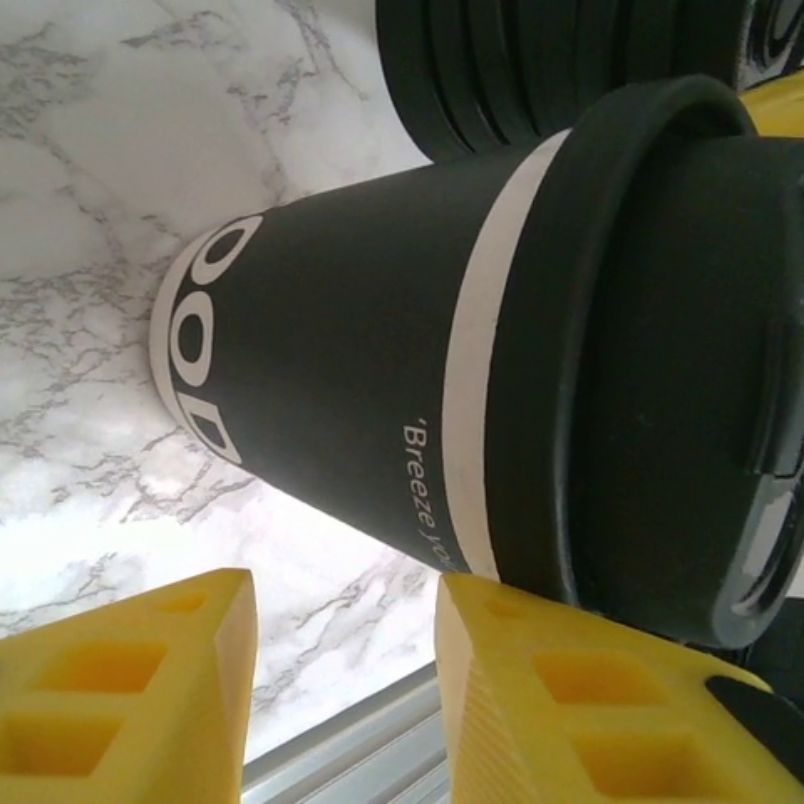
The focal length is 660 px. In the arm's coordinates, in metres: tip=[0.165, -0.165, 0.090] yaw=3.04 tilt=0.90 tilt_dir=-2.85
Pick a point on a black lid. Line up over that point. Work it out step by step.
Black lid: pixel (711, 376)
Spot straight below the gripper: (75, 478)
Gap right in the image ≈ 0.011 m
Gap up in the image ≈ 0.036 m
Image right, in the arm's axes = (cos(yaw), sin(yaw)) = (cos(3.04), sin(3.04)) = (-0.995, 0.101)
Image up, in the arm's axes = (-sin(yaw), cos(yaw)) = (-0.101, -0.995)
Move = gap right * image right + gap up * image up = 0.011 * (-0.995, 0.101) + 0.036 * (-0.101, -0.995) = (-0.015, -0.035) m
Goal = tip + move = (0.165, -0.165) + (-0.015, -0.035) = (0.150, -0.200) m
Length of the move = sqrt((-0.015)^2 + (-0.035)^2) = 0.038 m
Lined up before moving (within 0.02 m)? 0.038 >= 0.02, so no
